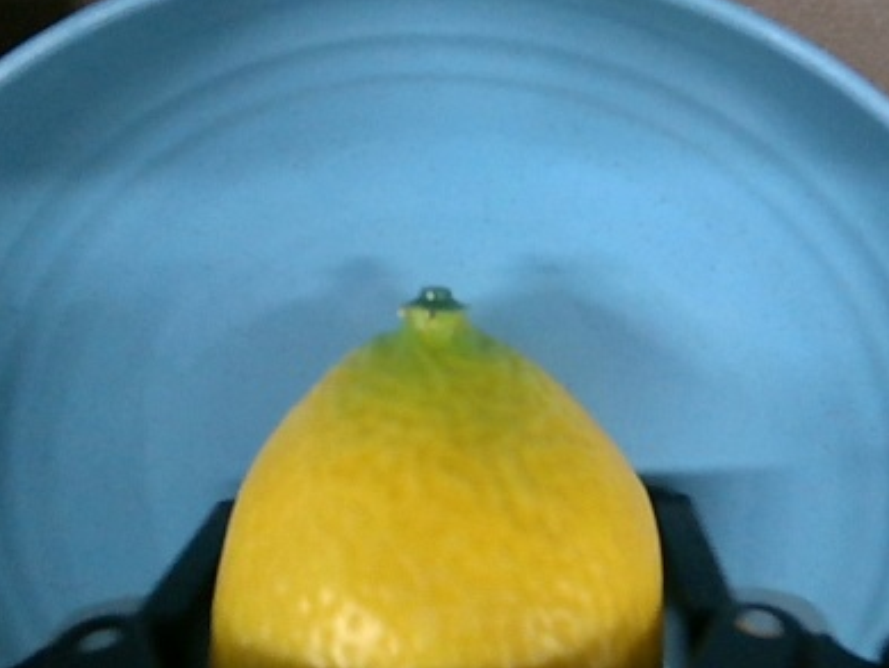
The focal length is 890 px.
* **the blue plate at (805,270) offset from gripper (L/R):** Right: 5.5 centimetres.
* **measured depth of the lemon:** 9.8 centimetres.
